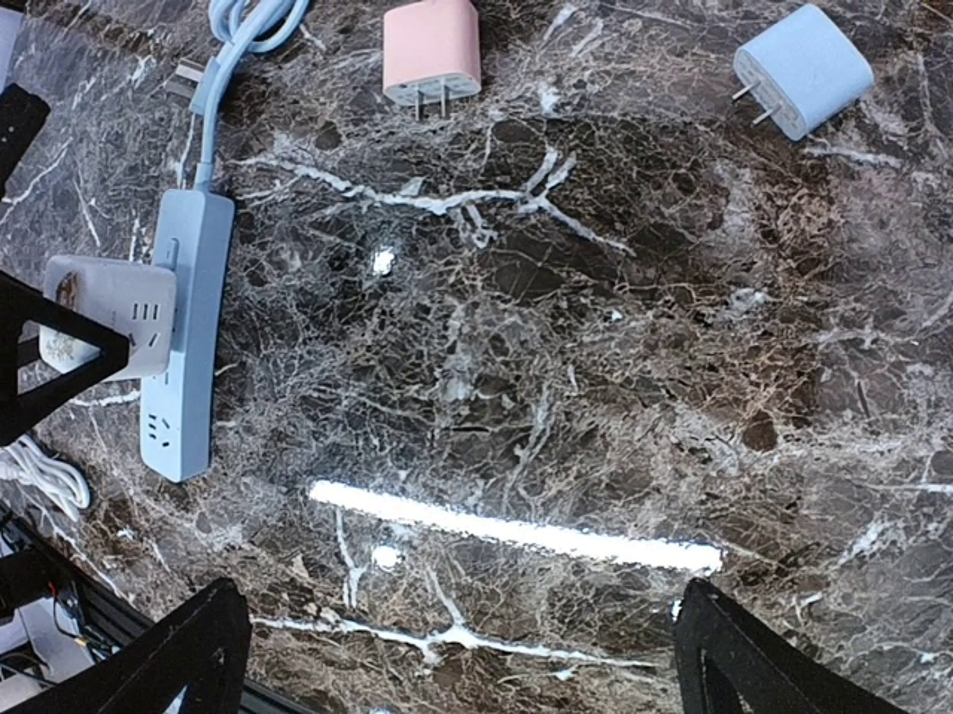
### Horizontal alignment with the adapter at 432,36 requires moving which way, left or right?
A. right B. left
B

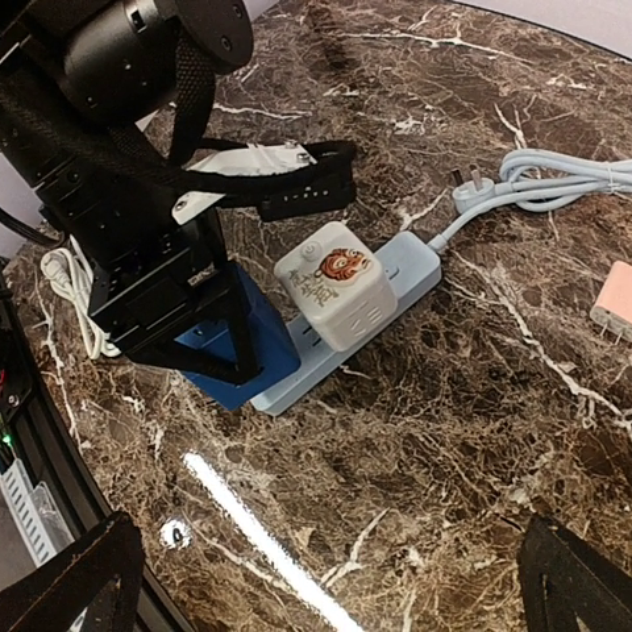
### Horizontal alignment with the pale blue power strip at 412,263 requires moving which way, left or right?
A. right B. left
A

